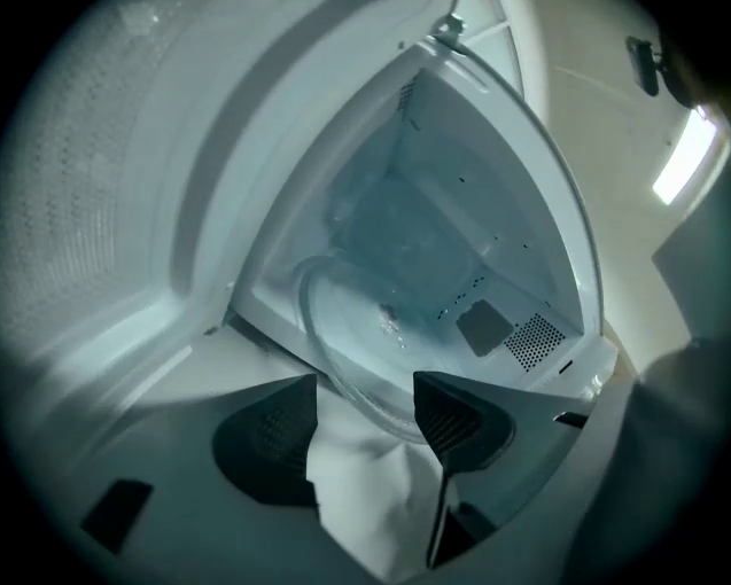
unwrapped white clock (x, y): Not in view.
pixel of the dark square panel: <484, 327>
